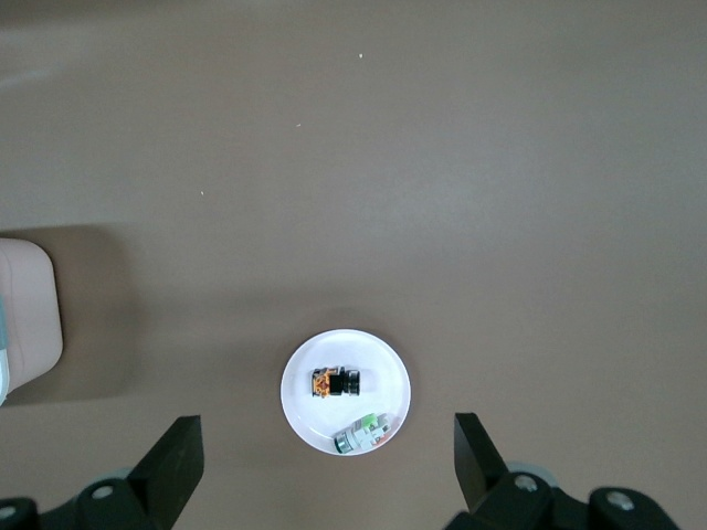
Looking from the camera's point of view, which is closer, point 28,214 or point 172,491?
point 172,491

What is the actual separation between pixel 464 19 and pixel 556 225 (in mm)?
313

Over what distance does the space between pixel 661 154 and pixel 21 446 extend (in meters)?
1.025

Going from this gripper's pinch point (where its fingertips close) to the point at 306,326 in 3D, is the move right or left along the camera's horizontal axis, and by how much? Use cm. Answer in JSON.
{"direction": "left", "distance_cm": 6.1}

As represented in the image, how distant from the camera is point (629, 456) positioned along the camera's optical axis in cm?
61.9

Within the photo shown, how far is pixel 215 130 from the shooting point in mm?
602

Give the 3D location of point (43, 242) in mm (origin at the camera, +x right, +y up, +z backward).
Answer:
(-456, 36, -618)

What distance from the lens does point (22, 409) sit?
0.636 m

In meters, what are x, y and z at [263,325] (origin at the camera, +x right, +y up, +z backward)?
(-0.134, -0.085, -0.620)

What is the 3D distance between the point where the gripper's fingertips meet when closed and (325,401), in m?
0.476

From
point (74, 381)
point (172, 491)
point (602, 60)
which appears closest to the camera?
point (172, 491)

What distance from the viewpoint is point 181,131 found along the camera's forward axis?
60.3 cm

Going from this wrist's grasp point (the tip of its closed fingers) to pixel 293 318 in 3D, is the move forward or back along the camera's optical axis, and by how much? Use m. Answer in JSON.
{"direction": "forward", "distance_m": 0.454}

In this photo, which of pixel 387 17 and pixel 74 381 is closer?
pixel 387 17

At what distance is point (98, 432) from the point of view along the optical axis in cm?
63.6

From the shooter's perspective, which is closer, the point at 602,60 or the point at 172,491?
the point at 172,491

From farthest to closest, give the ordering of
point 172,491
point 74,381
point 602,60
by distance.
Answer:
point 74,381
point 602,60
point 172,491

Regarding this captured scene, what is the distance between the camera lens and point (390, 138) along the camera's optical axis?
0.597m

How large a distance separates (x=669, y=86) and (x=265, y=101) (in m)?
0.559

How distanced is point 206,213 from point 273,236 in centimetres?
10.2

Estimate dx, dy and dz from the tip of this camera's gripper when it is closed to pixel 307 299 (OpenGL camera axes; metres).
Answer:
(-0.059, 0.012, -0.452)

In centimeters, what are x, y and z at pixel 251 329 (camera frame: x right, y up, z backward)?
(-15.2, -9.1, -62.0)

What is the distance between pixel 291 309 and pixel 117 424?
1.038 ft

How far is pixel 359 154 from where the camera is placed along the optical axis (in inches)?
23.59

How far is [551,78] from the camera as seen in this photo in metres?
0.586

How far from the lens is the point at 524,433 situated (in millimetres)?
620

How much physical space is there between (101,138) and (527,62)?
610 millimetres
